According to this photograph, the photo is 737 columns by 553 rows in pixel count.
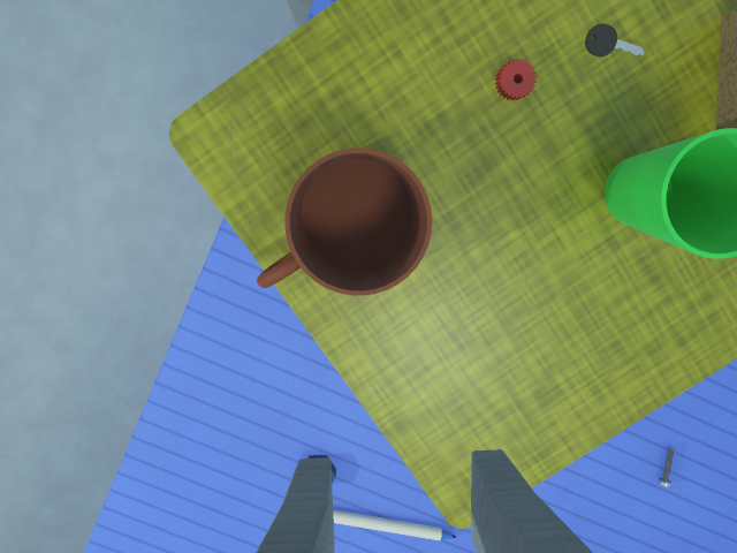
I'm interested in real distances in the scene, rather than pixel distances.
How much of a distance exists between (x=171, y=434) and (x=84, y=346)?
927mm

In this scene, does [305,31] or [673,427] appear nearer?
[305,31]

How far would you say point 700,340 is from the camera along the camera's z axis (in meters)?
0.465

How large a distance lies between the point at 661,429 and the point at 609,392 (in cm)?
5.8

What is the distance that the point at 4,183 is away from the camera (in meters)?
1.197

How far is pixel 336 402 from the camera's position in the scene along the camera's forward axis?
0.465 m

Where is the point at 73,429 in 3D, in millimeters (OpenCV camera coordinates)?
(-675, 349, 1294)

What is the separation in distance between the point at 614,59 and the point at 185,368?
408 mm

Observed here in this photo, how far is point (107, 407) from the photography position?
1288mm

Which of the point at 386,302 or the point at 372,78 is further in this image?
the point at 386,302

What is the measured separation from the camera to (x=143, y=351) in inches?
49.97

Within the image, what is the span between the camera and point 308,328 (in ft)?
1.484

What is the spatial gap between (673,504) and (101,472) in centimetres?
123.5

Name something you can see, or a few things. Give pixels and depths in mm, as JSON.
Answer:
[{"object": "bolt", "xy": [667, 468], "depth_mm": 477}, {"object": "cup", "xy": [689, 194], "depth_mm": 420}, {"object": "gear", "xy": [522, 77], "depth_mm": 413}, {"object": "pen", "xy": [390, 525], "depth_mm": 475}, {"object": "mug", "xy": [355, 224], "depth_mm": 435}, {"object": "key", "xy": [608, 42], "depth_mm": 419}]

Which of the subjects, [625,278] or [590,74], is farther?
[625,278]

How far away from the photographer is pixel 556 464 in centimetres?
48.0

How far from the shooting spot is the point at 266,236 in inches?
17.28

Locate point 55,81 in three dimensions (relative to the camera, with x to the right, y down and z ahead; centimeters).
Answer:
(-64.4, -40.2, 116.6)
